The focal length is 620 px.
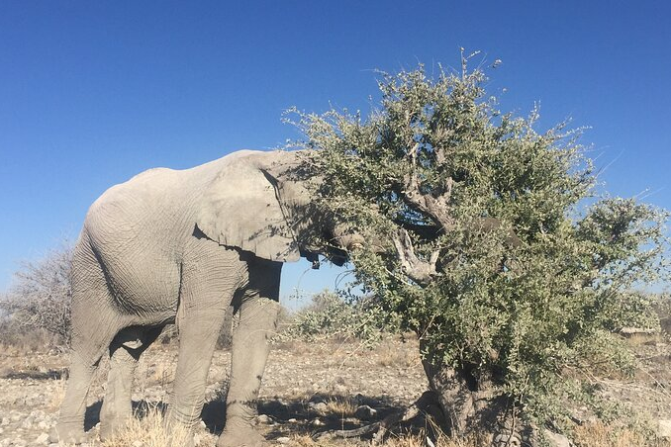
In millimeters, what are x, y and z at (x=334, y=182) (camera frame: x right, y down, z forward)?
(-16, -449, 6799)

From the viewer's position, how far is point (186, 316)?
25.1 feet

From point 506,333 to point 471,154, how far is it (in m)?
1.91

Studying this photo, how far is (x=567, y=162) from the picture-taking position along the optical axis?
22.3ft

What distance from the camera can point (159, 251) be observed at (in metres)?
8.29

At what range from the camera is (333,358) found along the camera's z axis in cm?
1904

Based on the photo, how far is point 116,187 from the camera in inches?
372

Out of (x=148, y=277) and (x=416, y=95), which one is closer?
(x=416, y=95)

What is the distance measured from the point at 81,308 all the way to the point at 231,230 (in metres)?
3.23

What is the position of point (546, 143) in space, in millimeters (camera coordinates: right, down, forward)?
(2273, -858, 6693)

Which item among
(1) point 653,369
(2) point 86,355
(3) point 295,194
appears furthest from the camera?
(1) point 653,369

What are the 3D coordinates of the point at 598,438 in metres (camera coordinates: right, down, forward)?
(2.80, 2.30, 6.65)

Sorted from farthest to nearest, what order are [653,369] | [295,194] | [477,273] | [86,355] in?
[653,369] > [86,355] > [295,194] > [477,273]

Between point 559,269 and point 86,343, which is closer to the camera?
point 559,269

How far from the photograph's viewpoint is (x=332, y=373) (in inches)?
619

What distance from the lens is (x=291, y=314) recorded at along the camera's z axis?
743 centimetres

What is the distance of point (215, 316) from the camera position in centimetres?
753

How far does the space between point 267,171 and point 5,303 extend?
535 inches

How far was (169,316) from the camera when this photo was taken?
8.56 meters

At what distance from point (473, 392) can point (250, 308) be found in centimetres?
325

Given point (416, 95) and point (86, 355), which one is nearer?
point (416, 95)

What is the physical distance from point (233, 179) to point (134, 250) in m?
1.82

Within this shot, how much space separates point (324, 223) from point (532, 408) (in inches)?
119
